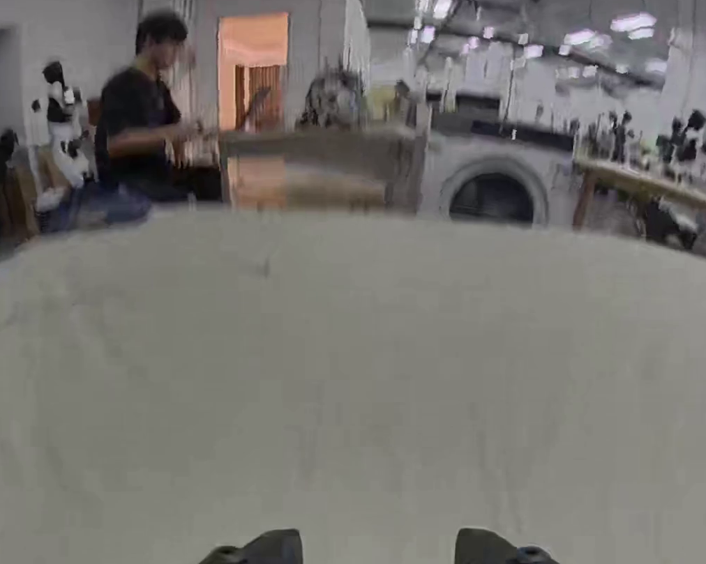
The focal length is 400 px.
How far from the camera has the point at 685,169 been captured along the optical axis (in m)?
3.23

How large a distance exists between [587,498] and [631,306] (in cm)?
48.2

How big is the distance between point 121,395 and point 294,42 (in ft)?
21.50

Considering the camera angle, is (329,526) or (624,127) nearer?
(329,526)

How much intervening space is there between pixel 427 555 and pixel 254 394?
22.2cm

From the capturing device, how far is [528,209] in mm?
1529

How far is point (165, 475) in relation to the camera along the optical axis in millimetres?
275

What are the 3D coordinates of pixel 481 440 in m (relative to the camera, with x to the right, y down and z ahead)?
(0.118, 0.142, 0.328)

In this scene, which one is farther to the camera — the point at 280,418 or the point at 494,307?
the point at 494,307

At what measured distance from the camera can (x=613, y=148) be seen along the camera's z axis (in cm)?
575.1

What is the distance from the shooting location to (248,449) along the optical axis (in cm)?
30.9

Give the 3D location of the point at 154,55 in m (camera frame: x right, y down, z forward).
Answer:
(-0.832, -1.000, 1.416)

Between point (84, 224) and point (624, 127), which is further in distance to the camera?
point (624, 127)

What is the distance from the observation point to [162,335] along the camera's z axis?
458 millimetres

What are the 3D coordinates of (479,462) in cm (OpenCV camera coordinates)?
(11.0, 15.3, 30.6)

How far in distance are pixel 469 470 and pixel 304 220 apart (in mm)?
727

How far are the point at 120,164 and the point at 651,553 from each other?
1.90 metres

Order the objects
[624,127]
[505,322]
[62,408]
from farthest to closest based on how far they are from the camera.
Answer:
[624,127], [505,322], [62,408]

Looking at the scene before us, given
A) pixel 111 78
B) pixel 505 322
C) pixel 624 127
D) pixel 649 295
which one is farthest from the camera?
pixel 624 127

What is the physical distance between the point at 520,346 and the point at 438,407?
170 millimetres

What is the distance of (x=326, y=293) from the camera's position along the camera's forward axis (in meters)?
0.58

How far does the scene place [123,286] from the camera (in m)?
0.58

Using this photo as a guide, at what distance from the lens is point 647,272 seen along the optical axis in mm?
791
